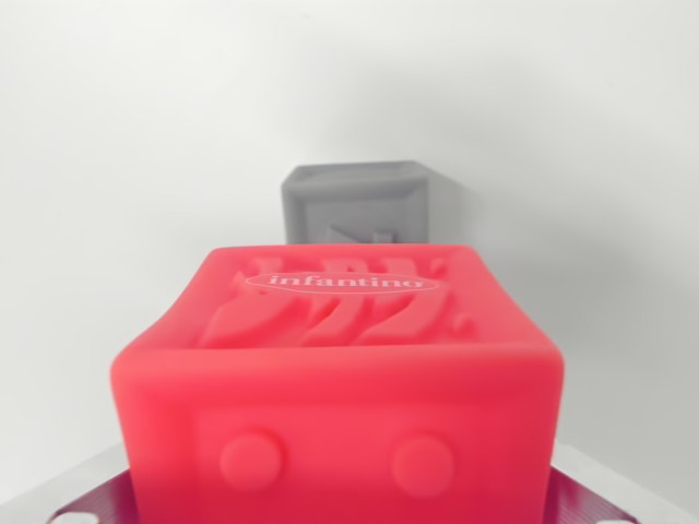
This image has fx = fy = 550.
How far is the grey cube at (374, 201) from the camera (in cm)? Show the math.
Physical size ≈ 5.3 cm
Endpoints: (283, 201), (427, 201)
Size in the image = 427 - 283 = 144 px
Distance = focal length * physical size / size in the image = 550 * 5.3 / 144 = 20.2 cm
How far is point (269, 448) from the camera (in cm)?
7.1
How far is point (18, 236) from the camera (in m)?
0.259
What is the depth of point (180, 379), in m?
0.068
